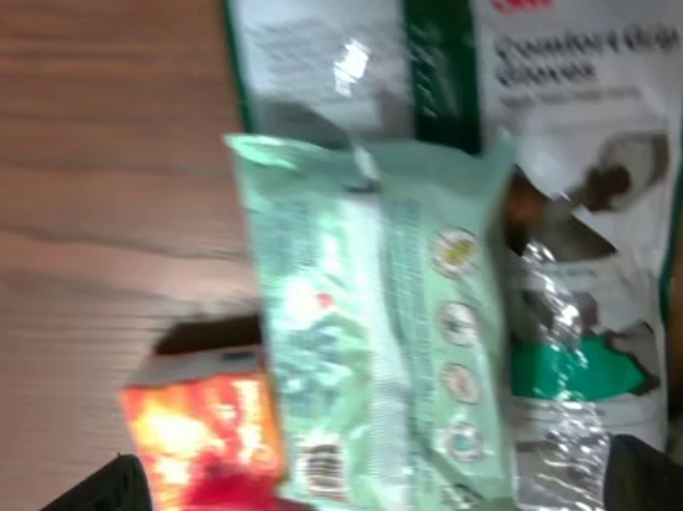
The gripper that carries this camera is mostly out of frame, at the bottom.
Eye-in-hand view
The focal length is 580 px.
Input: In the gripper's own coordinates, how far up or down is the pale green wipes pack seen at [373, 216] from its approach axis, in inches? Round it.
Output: up by 1 inch
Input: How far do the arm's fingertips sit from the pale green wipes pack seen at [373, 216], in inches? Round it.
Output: 3 inches
